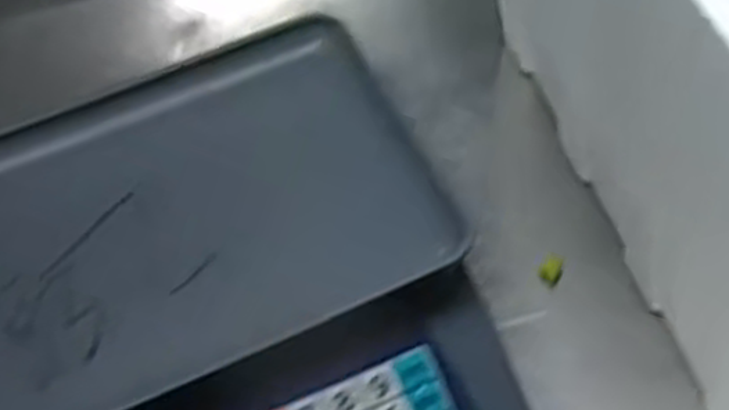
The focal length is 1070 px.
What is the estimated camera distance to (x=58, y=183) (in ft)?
2.320

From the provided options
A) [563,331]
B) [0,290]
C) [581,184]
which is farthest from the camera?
[581,184]

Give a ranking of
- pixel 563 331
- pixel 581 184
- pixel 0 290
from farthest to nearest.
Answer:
pixel 581 184 → pixel 563 331 → pixel 0 290

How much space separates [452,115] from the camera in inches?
34.35

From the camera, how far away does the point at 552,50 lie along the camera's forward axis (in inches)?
30.31

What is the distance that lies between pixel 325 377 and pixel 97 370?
0.122 metres

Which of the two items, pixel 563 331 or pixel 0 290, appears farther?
pixel 563 331

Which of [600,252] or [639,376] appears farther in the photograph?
[600,252]

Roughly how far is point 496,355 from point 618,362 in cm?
11.6

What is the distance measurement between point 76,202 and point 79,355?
0.122m

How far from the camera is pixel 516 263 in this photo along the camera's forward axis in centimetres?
77.1

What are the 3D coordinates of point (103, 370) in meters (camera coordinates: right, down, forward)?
(-0.140, 0.091, 0.600)

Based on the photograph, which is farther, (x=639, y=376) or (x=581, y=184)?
(x=581, y=184)

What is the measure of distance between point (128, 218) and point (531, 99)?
364 millimetres

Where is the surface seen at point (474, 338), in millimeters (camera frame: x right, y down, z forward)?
(65, 79, 626)

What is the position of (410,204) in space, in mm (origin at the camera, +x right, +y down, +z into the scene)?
(27, 0, 621)

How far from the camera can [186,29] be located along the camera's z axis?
3.667ft

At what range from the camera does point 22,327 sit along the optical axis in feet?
2.059

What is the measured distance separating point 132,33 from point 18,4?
103 mm

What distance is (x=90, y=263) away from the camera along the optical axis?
65.6cm

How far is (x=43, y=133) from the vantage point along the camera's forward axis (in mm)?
731

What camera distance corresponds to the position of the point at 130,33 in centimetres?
110.5

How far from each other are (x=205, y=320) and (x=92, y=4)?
567 mm
